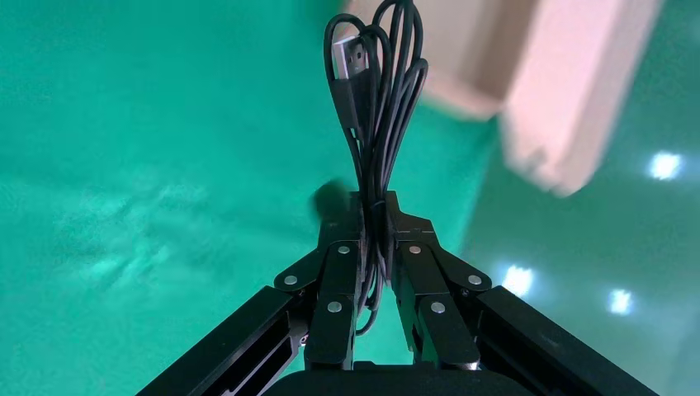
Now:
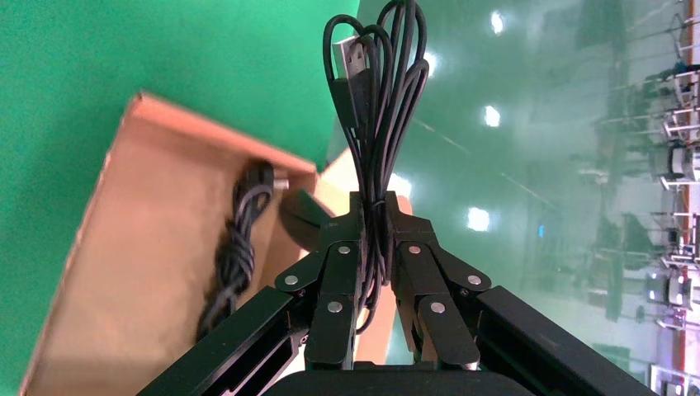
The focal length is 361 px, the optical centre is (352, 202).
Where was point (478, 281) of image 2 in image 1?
on the gripper
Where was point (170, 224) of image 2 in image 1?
out of view
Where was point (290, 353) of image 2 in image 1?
on the gripper
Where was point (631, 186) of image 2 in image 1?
out of view
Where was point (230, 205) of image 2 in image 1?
out of view
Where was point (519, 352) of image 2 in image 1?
on the gripper
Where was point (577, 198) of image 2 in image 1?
out of view
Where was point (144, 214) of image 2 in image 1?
out of view
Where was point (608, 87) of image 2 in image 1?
out of view
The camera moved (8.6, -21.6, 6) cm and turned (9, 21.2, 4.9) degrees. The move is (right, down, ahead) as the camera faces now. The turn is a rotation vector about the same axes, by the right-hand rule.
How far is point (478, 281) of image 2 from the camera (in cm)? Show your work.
Same point in image 1: it moves with the camera, so can't triangulate
Depth by eye ~ 10.2 cm
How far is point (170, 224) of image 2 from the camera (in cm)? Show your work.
Same point in image 1: out of view, so can't triangulate
Depth by eye ~ 32.8 cm
